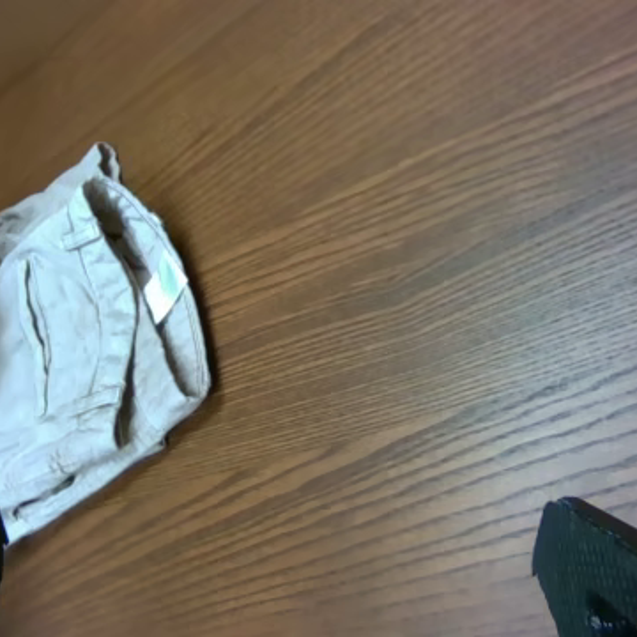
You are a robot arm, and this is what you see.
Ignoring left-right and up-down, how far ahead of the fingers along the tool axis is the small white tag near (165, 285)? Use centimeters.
Around 34.5cm
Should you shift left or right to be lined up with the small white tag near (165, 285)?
Left
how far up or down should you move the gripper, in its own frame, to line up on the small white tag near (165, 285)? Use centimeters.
9.3cm down
